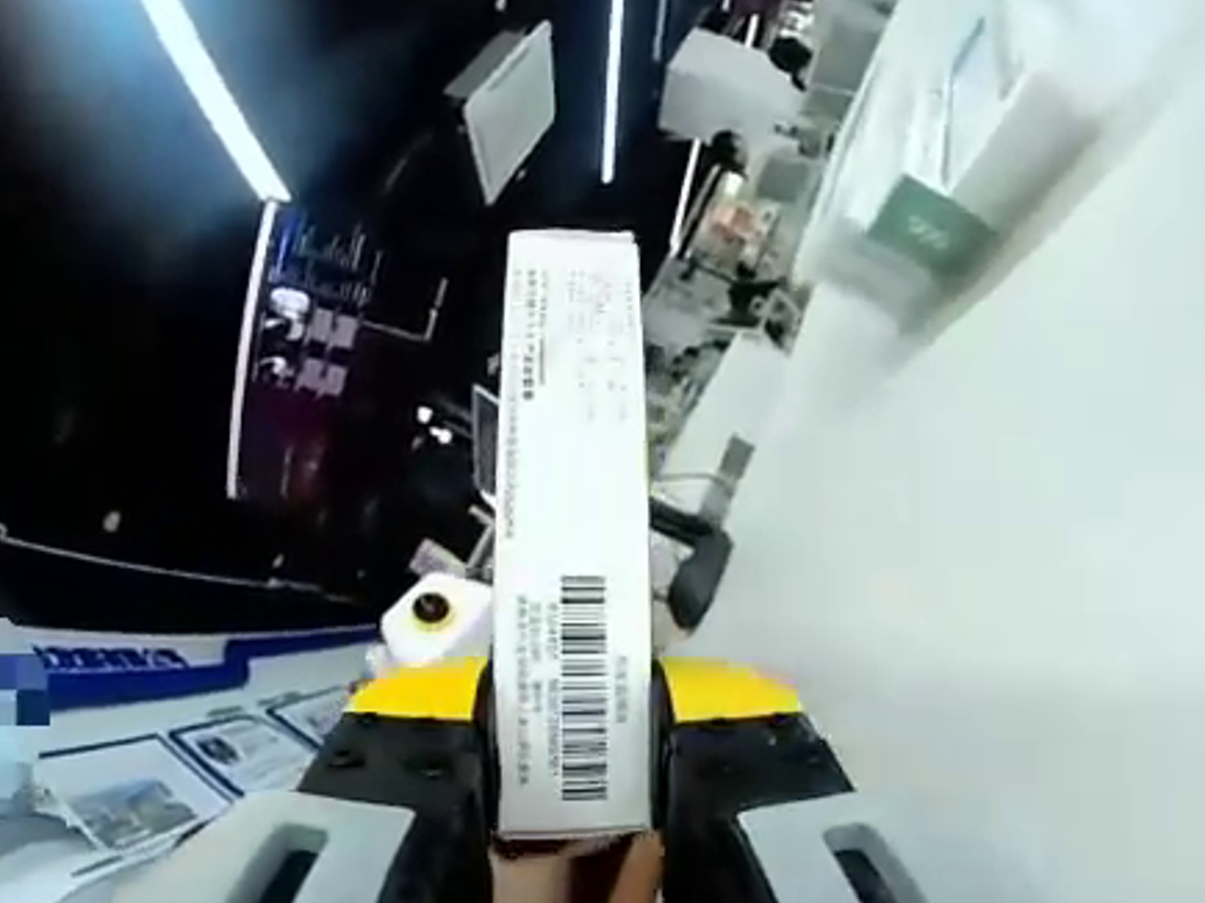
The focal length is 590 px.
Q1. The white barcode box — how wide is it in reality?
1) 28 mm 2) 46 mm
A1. 1

